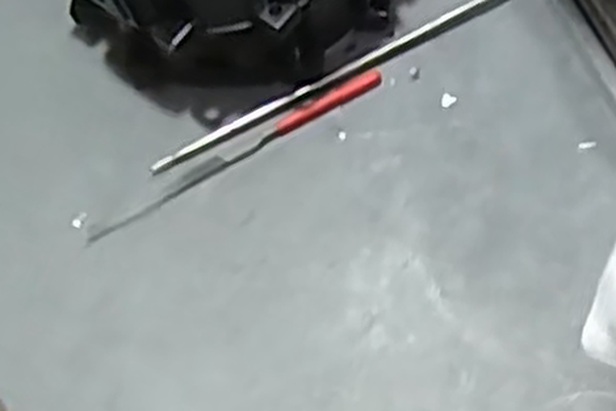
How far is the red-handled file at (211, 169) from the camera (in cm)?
50.5
